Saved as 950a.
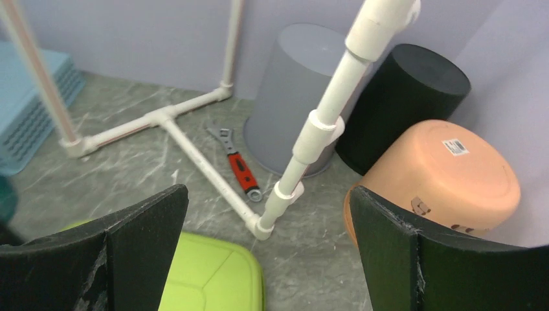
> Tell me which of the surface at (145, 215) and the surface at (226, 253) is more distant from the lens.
surface at (226, 253)
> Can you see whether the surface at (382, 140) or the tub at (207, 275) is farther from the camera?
surface at (382, 140)
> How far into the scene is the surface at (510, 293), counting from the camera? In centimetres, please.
5.1
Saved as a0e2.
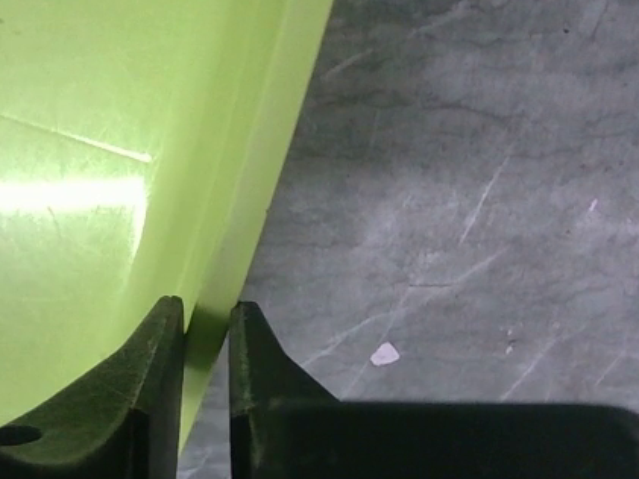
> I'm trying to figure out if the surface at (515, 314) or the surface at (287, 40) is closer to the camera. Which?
surface at (287, 40)
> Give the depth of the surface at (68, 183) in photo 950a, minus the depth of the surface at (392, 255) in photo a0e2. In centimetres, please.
29.9
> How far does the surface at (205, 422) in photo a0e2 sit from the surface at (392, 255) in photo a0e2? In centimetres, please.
9.8
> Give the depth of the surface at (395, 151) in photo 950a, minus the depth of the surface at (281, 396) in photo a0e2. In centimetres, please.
40.9
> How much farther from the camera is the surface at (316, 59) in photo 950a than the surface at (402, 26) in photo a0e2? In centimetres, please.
30.8
